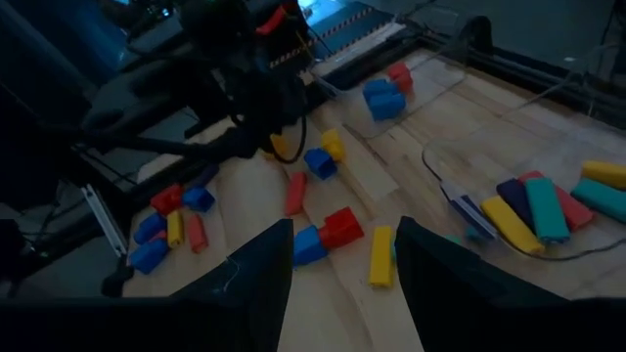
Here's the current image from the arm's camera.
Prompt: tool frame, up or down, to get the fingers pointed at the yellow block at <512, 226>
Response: The gripper should go down.

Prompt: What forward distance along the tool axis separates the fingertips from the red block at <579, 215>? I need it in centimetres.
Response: It's 18.7 centimetres.

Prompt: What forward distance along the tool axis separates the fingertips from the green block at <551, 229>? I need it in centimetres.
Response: It's 17.0 centimetres.

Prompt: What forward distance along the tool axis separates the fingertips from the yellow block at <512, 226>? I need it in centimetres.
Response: It's 19.8 centimetres.

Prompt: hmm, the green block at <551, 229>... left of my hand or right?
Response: right

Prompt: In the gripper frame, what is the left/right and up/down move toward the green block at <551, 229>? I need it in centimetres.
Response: Move 21.5 centimetres to the right and 9.8 centimetres down.

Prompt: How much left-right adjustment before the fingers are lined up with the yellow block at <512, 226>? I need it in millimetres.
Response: From here, 196 millimetres to the right.

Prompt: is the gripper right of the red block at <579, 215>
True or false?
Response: false

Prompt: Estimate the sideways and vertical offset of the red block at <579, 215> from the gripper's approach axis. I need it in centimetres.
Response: The sideways and vertical offset from the gripper's axis to the red block at <579, 215> is 25.4 centimetres to the right and 9.1 centimetres down.

